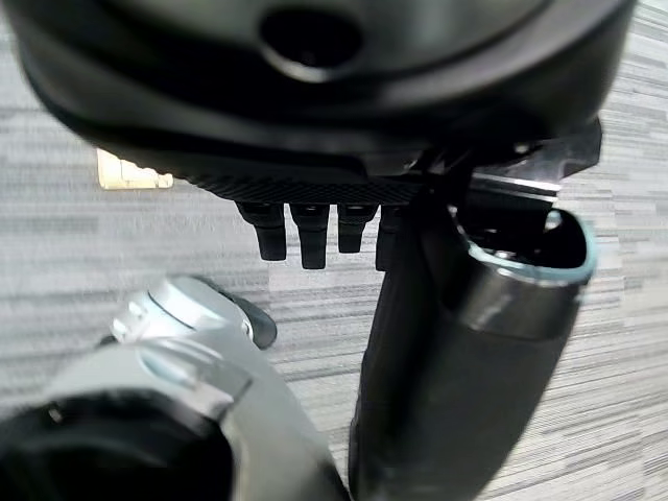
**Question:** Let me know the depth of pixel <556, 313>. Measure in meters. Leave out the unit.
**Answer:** 0.061

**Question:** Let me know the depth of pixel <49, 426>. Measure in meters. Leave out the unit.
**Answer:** 0.066

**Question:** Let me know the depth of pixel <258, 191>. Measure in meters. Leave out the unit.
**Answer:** 0.082

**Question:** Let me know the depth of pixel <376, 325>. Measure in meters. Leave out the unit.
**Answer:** 0.096

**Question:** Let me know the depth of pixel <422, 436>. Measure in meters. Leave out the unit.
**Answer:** 0.075

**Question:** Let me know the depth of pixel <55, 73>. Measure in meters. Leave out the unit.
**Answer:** 0.043

